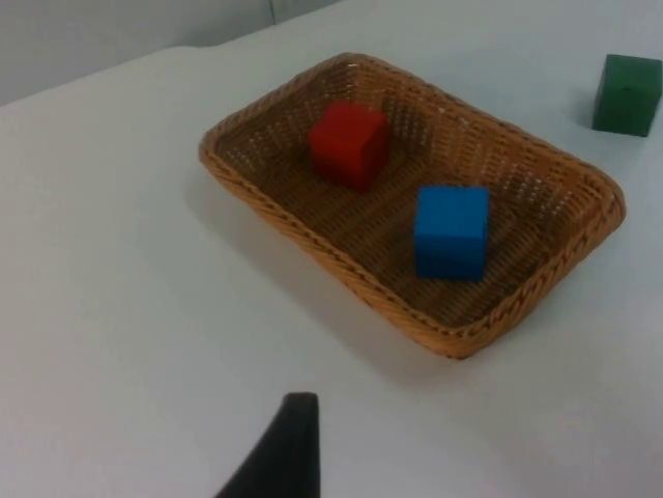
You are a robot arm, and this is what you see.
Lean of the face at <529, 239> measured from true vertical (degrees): 89
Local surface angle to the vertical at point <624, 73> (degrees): 89
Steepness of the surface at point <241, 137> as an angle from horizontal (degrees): 81
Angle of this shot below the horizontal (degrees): 49
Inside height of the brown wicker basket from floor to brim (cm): 5.5
